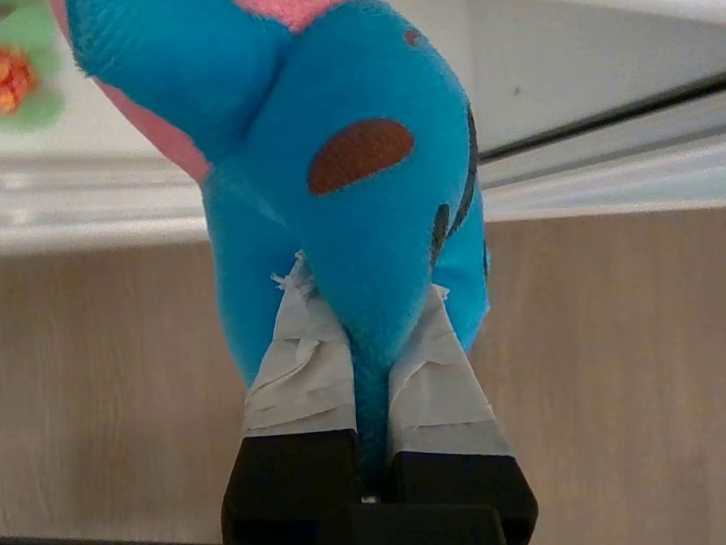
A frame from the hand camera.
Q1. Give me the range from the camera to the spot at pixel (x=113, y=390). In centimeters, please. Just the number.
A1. 66.8

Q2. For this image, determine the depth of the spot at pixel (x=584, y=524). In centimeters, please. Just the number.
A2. 102.8

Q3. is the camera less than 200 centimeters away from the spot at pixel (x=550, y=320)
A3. yes

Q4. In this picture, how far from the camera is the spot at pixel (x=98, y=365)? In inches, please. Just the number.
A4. 26.0

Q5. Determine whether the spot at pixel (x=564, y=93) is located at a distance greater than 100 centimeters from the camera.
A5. no

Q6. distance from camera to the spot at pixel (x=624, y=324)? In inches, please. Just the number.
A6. 46.7

